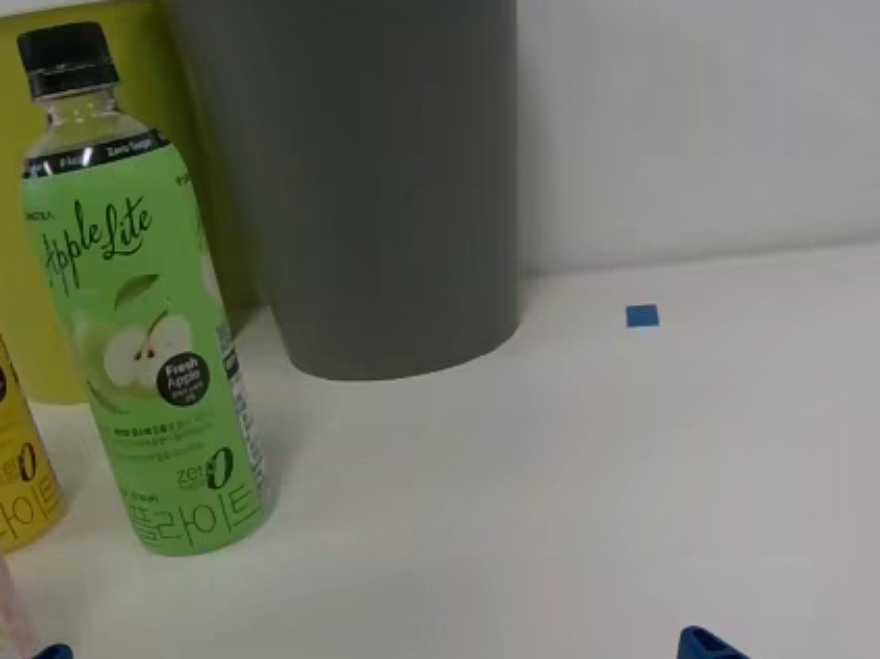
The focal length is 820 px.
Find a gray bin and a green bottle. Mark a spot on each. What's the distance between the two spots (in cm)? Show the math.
Gray bin: pixel (369, 152), depth ≈ 42.1 cm
Green bottle: pixel (142, 319), depth ≈ 30.1 cm
Gap in the image plane ≈ 13.1 cm
Depth gap = 42.1 - 30.1 = 12.0 cm
Distance = √(gap in the image plane² + depth gap²) = √(13.1² + 12.0²) = 17.8 cm
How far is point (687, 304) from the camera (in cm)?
50.9
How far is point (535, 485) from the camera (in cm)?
35.1
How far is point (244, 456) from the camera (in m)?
0.343
